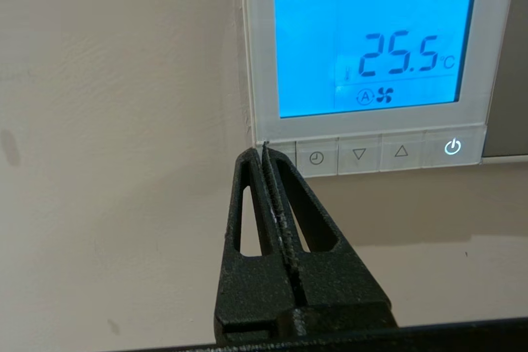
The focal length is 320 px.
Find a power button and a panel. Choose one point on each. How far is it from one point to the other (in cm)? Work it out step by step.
Power button: at (452, 147), depth ≈ 11.3 cm
Panel: at (261, 74), depth ≈ 11.0 cm
Difference in the image plane ≈ 7.4 cm
Depth difference = 11.3 - 11.0 = 0.3 cm
Distance = √(difference in the image plane² + depth difference²) = √(7.4² + 0.3²) = 7.4 cm
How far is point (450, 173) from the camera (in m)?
0.132
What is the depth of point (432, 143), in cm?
11.3
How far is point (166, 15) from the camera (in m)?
0.117
